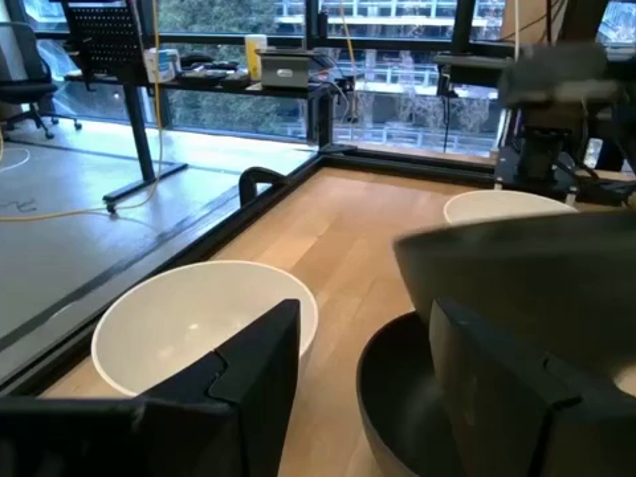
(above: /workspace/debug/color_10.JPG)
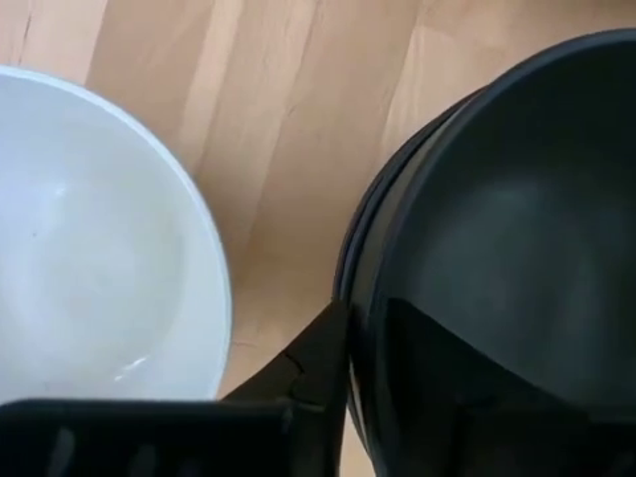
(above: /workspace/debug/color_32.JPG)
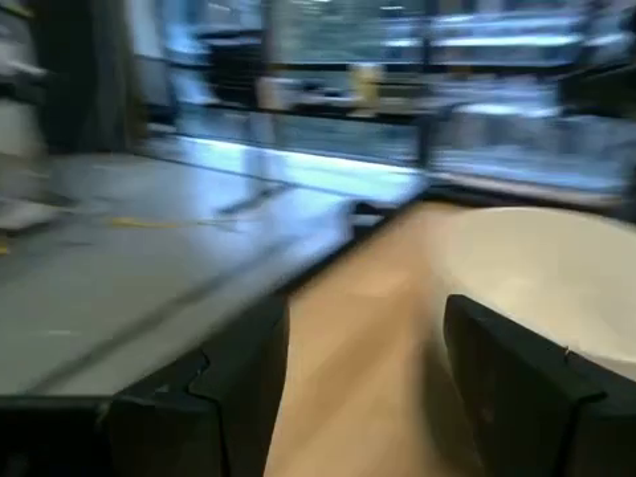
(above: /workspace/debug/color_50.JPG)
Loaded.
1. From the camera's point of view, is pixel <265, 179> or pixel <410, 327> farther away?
pixel <265, 179>
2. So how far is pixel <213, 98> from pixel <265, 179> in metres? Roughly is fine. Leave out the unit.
1.2
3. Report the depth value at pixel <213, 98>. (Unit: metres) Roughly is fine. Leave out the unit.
2.6
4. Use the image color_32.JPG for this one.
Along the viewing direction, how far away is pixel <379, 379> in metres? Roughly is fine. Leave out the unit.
0.1
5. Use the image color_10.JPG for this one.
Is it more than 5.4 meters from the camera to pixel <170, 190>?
no
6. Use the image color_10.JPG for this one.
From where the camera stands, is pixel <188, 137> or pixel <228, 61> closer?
pixel <228, 61>
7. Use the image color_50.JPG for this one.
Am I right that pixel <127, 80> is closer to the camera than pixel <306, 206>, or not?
no
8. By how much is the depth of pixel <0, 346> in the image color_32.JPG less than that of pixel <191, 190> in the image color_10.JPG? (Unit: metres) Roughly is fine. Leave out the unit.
2.8
